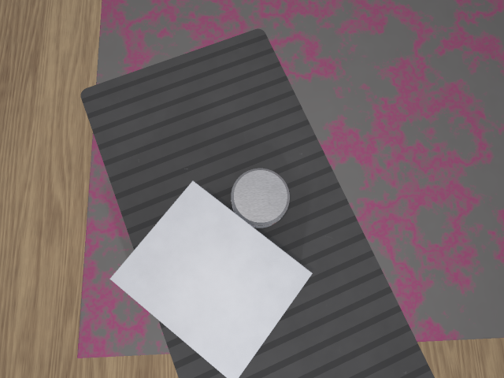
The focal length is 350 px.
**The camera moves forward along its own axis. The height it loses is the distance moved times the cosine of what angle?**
13 deg.

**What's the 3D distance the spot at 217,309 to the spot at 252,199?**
16.1 cm.

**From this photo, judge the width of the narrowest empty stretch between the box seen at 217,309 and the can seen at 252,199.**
0.7 cm.

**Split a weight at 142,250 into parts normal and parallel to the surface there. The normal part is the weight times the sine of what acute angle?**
90 deg.

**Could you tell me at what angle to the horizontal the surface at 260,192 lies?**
0 deg.

